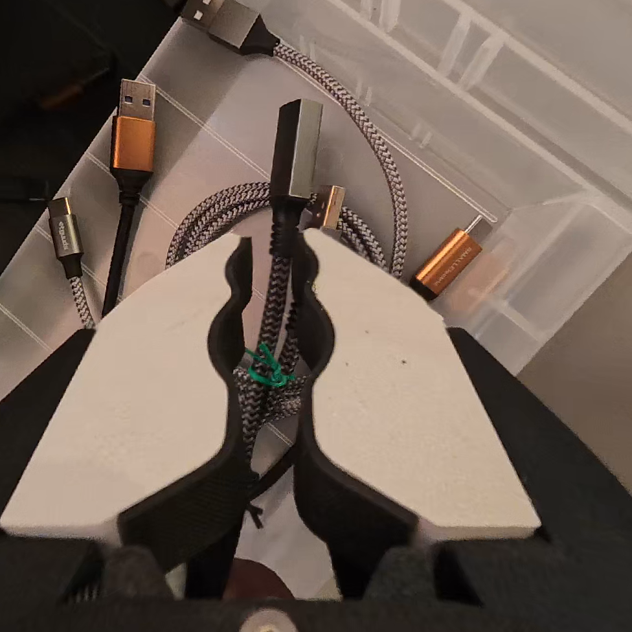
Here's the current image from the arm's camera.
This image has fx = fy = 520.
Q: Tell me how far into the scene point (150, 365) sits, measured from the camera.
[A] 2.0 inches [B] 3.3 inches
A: B
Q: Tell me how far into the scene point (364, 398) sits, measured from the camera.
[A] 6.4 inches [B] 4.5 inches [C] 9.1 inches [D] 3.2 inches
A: D
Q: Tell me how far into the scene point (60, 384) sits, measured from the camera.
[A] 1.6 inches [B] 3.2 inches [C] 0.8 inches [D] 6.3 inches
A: B
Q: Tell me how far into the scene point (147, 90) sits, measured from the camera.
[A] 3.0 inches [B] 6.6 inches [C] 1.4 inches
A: B
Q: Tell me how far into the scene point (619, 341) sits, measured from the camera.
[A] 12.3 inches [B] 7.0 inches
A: B
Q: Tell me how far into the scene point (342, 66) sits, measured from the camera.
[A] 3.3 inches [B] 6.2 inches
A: B
